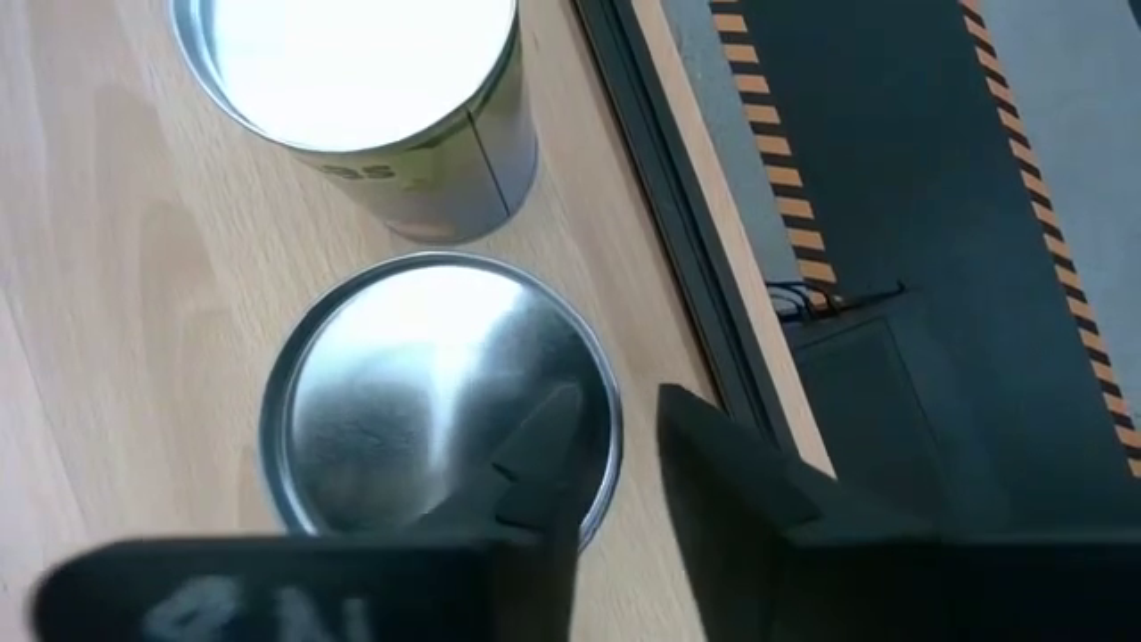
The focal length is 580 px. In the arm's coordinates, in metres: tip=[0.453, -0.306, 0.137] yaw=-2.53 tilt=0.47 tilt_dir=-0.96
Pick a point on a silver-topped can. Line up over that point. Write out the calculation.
Silver-topped can: pixel (375, 82)
Going straight down, the gripper lands at: (598, 403)
Error right in the picture ~ -0.048 m
Error up in the picture ~ 0.063 m
Picture right, in the arm's axes = (cos(yaw), sin(yaw)) = (cos(-2.53), sin(-2.53)) = (-0.819, -0.574)
Picture up, in the arm's axes = (-sin(yaw), cos(yaw)) = (0.574, -0.819)
Move = error right * picture right + error up * picture up = -0.048 * (-0.819, -0.574) + 0.063 * (0.574, -0.819) = (0.075, -0.024) m
Target = tip + move = (0.453, -0.306) + (0.075, -0.024) = (0.528, -0.330) m
Distance to move = sqrt(0.075**2 + (-0.024)**2) = 0.079 m
Already lined up (within 0.02 m)? 0.079 >= 0.02, so no
